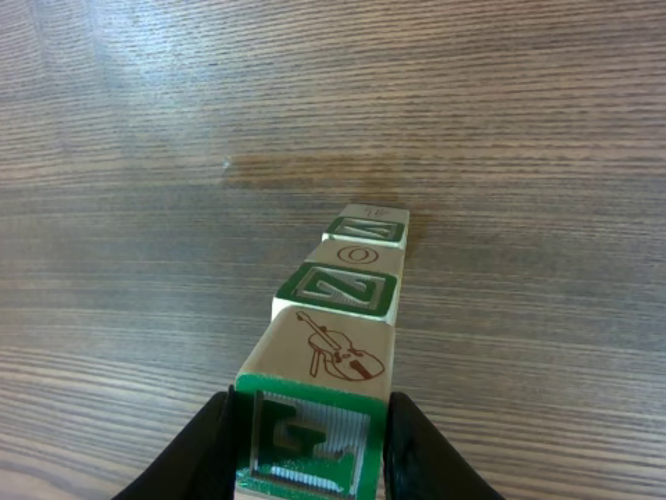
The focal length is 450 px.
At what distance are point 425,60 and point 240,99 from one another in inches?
3.61

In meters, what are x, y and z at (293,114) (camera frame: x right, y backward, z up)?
(-0.020, -0.222, 0.067)

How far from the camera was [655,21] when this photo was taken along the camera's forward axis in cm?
18.0

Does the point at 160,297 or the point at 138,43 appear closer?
the point at 138,43

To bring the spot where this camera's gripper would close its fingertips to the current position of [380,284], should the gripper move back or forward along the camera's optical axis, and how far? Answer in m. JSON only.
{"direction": "forward", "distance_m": 0.038}

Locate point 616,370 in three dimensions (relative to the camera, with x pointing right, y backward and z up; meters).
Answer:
(0.139, -0.226, -0.059)

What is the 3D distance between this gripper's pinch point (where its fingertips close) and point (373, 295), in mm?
41

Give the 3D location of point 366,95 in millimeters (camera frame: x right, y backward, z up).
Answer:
(16, -212, 73)

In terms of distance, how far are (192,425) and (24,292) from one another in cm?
29.6

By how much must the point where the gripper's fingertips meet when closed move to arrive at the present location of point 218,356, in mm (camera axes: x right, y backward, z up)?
(-67, -184, -32)

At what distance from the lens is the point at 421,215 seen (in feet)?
0.73

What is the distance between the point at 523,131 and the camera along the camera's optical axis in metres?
0.20

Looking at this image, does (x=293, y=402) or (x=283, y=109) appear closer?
(x=293, y=402)

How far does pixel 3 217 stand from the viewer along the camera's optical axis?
0.934 feet

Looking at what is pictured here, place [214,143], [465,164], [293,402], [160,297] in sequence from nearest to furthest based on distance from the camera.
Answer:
[293,402] < [465,164] < [214,143] < [160,297]

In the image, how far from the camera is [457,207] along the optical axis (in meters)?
0.22

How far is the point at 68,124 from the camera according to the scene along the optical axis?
0.829 ft

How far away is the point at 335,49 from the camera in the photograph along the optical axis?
0.21 metres

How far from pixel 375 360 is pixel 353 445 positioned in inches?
0.70

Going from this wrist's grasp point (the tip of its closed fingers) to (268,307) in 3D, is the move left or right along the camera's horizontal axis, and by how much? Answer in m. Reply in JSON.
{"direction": "left", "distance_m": 0.033}

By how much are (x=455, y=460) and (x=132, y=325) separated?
267 mm

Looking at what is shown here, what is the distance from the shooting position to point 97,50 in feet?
0.77

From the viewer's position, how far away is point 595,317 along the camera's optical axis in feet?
0.72

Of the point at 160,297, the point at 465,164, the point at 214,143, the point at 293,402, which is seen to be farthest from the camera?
the point at 160,297

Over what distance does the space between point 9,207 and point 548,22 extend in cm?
32.1

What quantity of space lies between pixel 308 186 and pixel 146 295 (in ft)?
0.42

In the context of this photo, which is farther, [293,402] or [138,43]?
[138,43]
